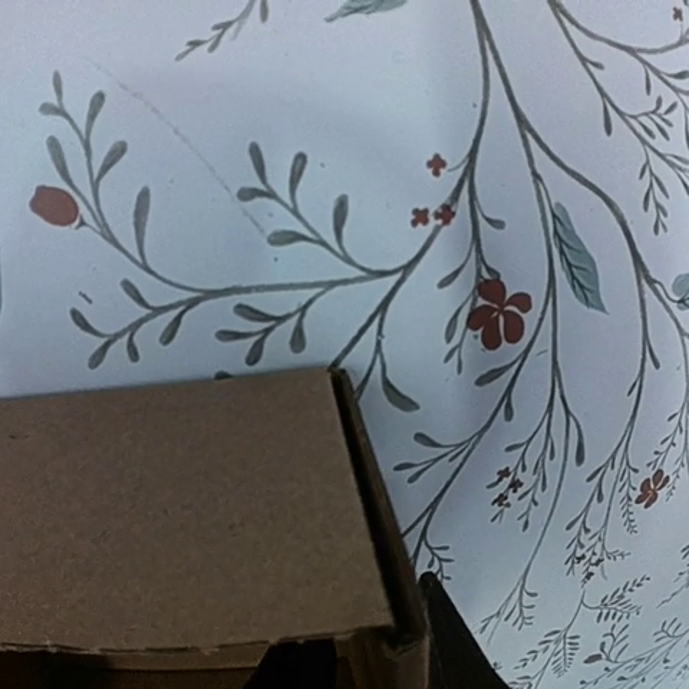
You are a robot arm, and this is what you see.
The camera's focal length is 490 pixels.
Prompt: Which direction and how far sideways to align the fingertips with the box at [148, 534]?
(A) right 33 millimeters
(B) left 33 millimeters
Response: (B) left 33 millimeters

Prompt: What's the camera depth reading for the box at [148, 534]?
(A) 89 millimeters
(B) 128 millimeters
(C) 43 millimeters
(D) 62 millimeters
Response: (D) 62 millimeters

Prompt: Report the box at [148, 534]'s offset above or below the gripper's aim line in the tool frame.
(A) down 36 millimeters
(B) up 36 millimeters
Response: (B) up 36 millimeters

